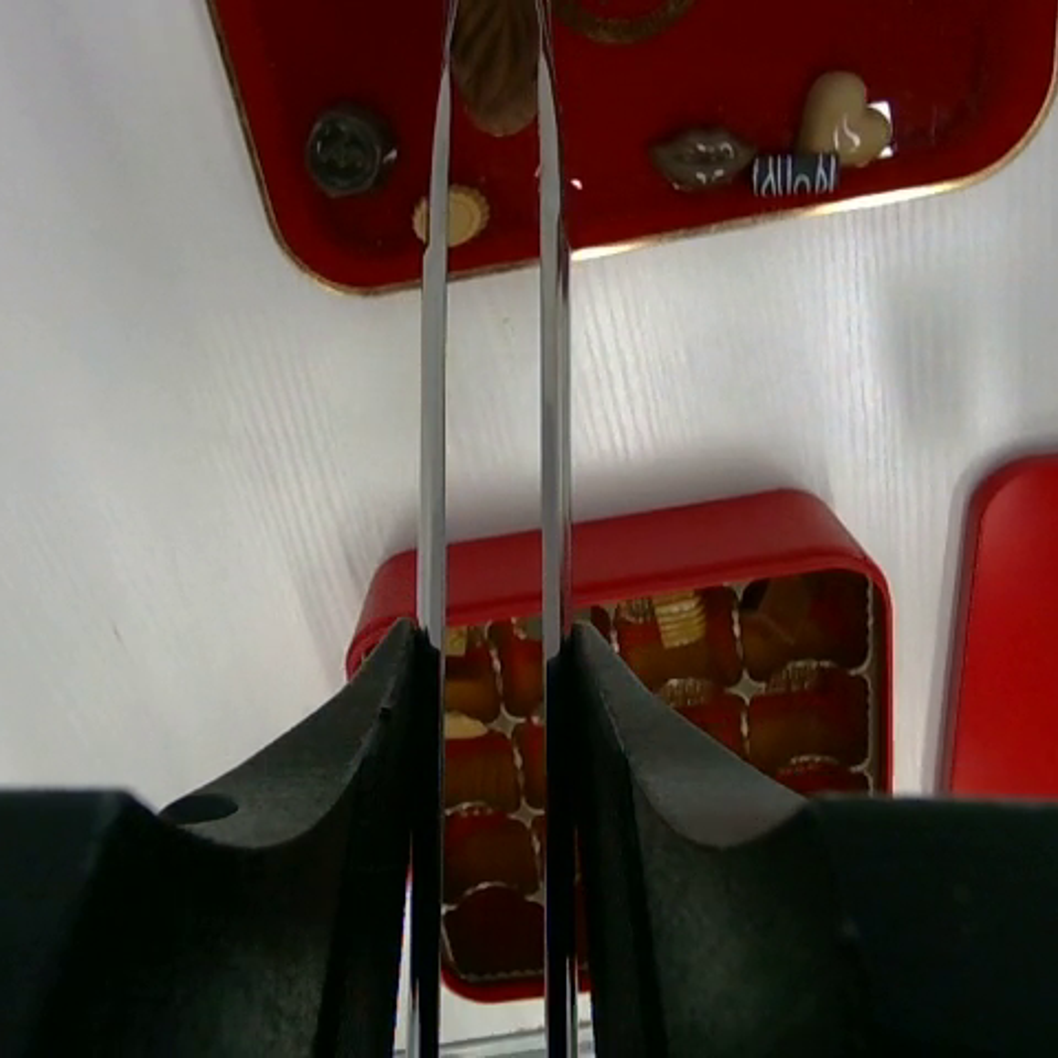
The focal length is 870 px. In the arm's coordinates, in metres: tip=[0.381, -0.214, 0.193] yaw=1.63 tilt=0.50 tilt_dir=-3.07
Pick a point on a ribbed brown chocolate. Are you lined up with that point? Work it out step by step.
Ribbed brown chocolate: pixel (501, 67)
Where the gripper would land: (502, 405)
Gap right in the image ≈ 0.001 m
Gap up in the image ≈ 0.092 m
Image right, in the arm's axes = (cos(yaw), sin(yaw)) = (cos(1.63), sin(1.63)) = (-0.059, 0.998)
Image up, in the arm's axes = (-sin(yaw), cos(yaw)) = (-0.998, -0.059)
Move = gap right * image right + gap up * image up = 0.001 * (-0.059, 0.998) + 0.092 * (-0.998, -0.059) = (-0.092, -0.004) m
Target = tip + move = (0.381, -0.214) + (-0.092, -0.004) = (0.289, -0.218) m
Distance to move = sqrt((-0.092)^2 + (-0.004)^2) = 0.092 m
Lined up (within 0.02 m)? 0.092 >= 0.02, so no
